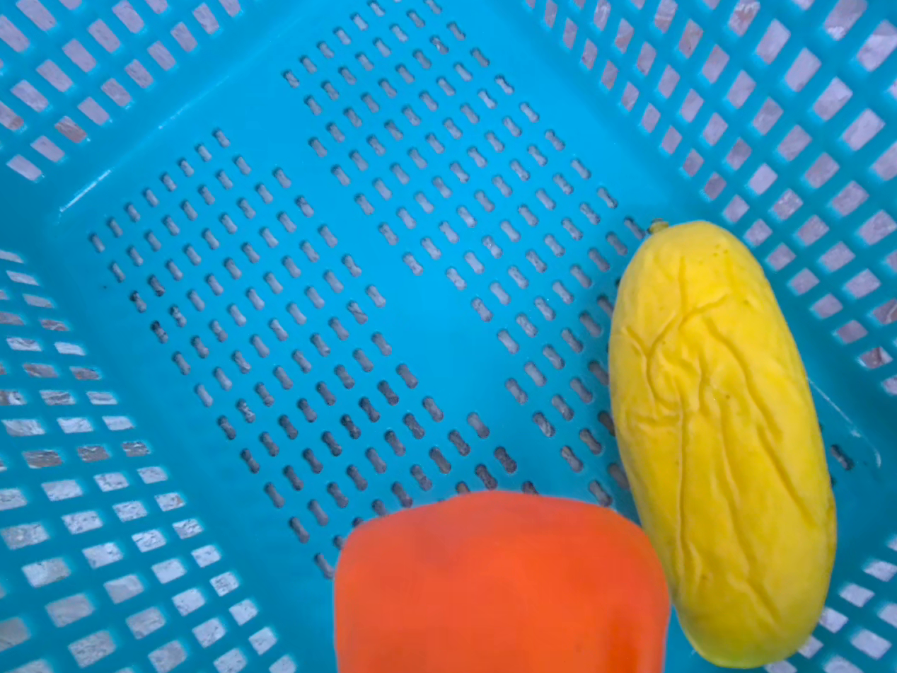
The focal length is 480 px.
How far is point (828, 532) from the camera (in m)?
0.126
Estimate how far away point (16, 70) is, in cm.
15.6
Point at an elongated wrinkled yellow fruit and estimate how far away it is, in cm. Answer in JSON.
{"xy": [722, 441], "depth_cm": 12.9}
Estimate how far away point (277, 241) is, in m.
0.185
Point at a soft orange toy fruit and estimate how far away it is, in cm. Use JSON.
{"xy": [498, 639], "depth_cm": 6.6}
